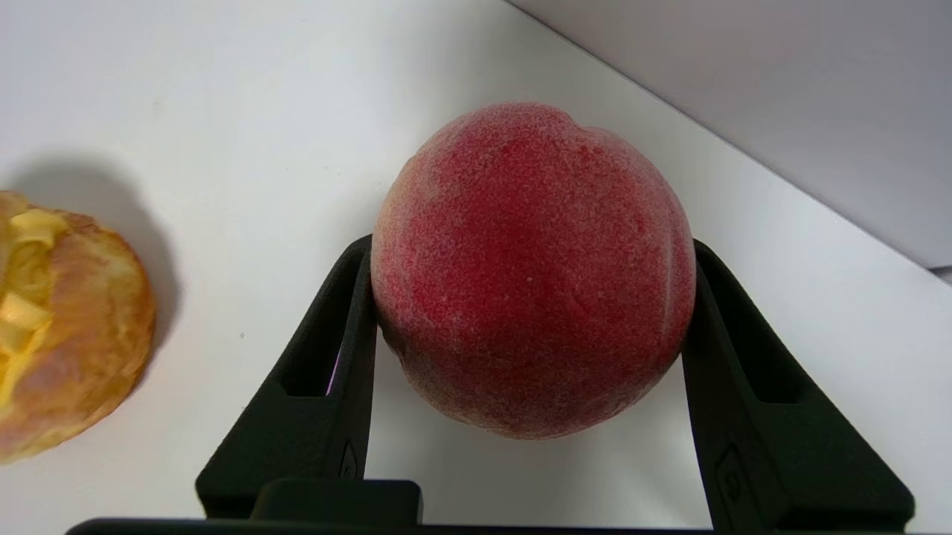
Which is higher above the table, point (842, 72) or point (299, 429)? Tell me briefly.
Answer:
The one that's higher is point (299, 429).
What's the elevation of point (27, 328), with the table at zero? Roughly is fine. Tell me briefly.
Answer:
Point (27, 328) is 4 cm above the table.
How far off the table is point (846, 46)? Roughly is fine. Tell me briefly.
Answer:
Measured up from the table, point (846, 46) is at 6 cm.
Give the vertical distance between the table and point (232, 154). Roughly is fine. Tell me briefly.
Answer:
Measured up from the table, point (232, 154) is at 0 cm.
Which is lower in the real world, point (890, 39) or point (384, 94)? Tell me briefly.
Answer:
Of point (890, 39) and point (384, 94), point (384, 94) is lower.
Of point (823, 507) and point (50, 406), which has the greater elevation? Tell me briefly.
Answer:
The one that's higher is point (823, 507).
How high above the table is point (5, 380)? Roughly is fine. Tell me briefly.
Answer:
Relative to the table, the height of point (5, 380) is 4 cm.
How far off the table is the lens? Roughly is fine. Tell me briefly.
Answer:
The camera is 17 cm above the table.
